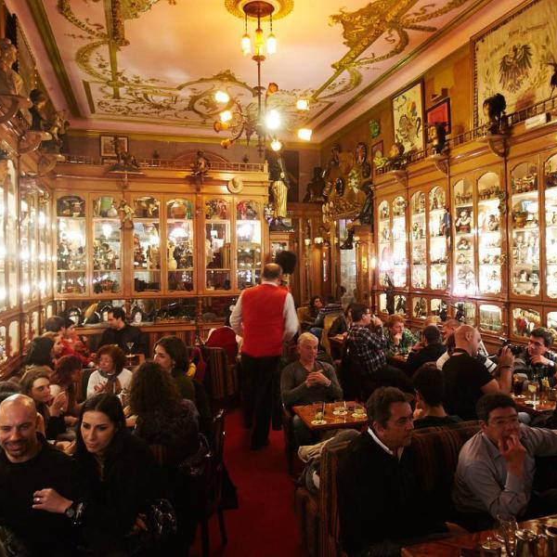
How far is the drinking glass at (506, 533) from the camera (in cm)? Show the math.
Edges: (507, 515), (507, 556)
Real size: about 17.3 cm
Size in pixels = 556 - 515 = 41 px
Focal length: about 510 px
Depth = focal length * real size / size in pixels = 510 * 17.3 / 41 = 215.2 cm
